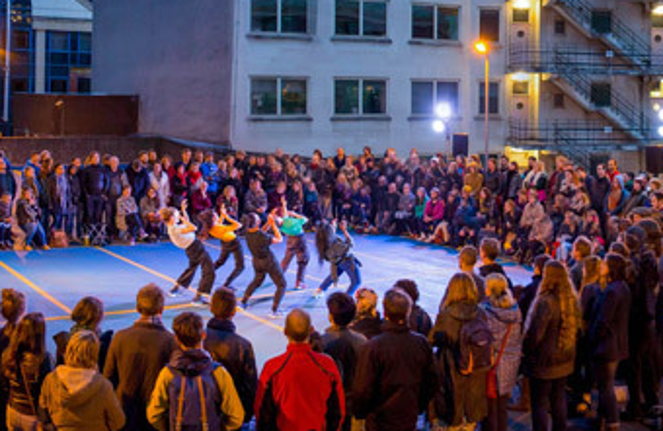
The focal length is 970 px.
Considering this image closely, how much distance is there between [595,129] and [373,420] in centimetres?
3347

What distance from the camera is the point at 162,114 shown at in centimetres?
3693

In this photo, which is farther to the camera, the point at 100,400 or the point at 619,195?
the point at 619,195

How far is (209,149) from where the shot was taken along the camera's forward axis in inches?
1296

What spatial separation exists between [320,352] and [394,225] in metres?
18.4

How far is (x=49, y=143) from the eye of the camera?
1265 inches

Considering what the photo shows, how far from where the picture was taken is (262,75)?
109 feet

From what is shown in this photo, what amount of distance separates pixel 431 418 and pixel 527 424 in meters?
2.27

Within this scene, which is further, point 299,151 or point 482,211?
point 299,151

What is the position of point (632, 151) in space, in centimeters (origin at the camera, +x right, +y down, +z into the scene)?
(1217, -265, 3983)

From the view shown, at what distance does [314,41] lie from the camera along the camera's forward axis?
34257mm

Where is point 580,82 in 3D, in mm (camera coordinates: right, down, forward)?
(9760, -5242, 38374)

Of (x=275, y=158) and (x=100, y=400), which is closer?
(x=100, y=400)

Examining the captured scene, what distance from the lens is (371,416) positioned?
7.69 m

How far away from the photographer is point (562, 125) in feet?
127

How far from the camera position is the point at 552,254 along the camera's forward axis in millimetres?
19425

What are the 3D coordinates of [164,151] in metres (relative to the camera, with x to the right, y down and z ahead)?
(-5.87, -2.27, 33.77)

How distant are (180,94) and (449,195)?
14817 millimetres

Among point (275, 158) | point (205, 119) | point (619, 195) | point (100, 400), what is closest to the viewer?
point (100, 400)

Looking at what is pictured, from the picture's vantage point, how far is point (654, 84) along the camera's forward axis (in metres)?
40.2

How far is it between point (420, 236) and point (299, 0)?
12.3 metres

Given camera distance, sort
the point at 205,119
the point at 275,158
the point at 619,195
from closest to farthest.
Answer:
the point at 619,195 < the point at 275,158 < the point at 205,119

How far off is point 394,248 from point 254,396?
16.1m
